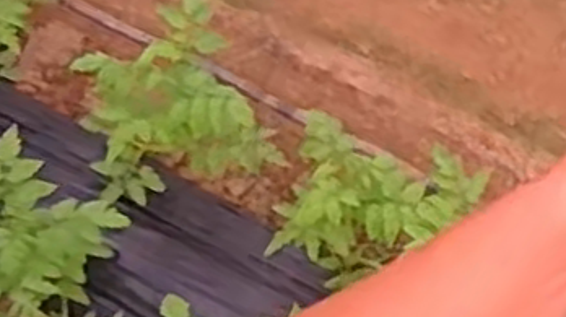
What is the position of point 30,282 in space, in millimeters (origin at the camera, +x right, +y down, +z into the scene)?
(-358, 175, 1506)

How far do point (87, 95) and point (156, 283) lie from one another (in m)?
0.393

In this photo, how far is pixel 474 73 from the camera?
81.58 inches

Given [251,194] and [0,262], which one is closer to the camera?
[0,262]

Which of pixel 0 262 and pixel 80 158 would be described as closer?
pixel 0 262

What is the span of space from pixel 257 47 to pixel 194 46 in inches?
9.57

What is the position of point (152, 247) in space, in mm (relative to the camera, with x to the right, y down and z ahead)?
(-209, 142, 1701)

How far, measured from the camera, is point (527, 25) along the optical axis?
213.4cm

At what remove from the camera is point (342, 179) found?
1.525 m

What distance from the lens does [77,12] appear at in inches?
76.55

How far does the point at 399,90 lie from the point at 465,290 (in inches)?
58.53

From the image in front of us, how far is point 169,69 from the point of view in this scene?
5.192ft

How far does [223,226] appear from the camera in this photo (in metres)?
1.807

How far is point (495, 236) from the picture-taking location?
46.4cm

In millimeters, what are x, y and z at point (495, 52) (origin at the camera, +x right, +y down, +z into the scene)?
(416, -208, 2118)

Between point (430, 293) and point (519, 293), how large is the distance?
0.040m

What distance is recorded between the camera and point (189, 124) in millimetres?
1589

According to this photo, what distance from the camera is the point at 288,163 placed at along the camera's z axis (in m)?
1.751

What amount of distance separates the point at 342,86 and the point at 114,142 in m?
0.492

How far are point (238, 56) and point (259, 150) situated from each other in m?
0.200
